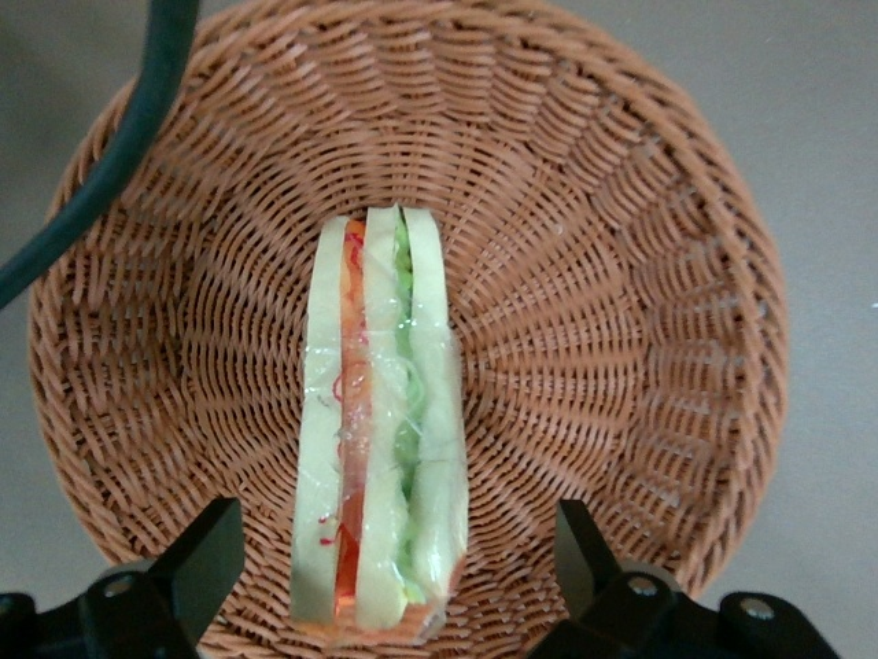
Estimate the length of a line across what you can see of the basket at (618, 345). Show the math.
Real size ≈ 28.8 cm
Opposite edges: (30, 328), (785, 328)
Size in the image = 785 - 30 = 755 px
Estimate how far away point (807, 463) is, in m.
0.25
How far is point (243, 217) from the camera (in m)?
0.24
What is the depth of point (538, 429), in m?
0.24
